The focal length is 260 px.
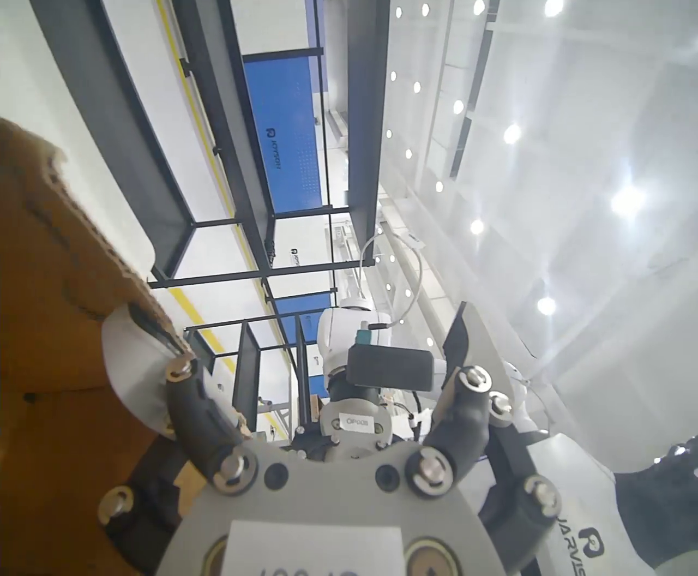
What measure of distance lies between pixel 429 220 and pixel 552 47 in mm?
3252

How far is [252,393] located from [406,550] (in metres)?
1.68

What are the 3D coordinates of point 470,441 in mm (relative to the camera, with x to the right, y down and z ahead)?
(35, 38, 65)

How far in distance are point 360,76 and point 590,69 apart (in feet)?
15.18

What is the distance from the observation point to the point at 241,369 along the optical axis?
1481 millimetres

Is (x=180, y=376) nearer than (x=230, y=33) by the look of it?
Yes

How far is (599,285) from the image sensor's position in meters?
3.46

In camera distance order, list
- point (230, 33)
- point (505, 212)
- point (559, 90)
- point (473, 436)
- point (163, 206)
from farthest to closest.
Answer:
point (505, 212)
point (559, 90)
point (163, 206)
point (230, 33)
point (473, 436)

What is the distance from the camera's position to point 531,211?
162.22 inches

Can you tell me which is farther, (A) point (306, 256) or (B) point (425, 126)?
(B) point (425, 126)

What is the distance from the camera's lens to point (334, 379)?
296 mm

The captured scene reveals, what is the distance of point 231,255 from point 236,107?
2406mm

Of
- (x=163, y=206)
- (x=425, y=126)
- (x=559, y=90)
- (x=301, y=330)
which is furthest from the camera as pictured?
(x=425, y=126)

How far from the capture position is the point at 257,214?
76.2 cm

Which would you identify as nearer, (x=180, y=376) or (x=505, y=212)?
(x=180, y=376)

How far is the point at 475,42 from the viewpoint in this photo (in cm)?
402.3

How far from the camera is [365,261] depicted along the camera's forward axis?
0.88m

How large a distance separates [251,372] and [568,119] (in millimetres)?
5072

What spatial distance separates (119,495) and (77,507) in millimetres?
184

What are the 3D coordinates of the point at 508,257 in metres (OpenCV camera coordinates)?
(3.122, -0.628, 4.566)

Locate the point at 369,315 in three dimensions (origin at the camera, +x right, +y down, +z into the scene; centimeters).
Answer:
(5.1, 3.1, 36.9)

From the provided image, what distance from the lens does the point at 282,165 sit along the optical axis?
8.554 ft

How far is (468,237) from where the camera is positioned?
5186mm
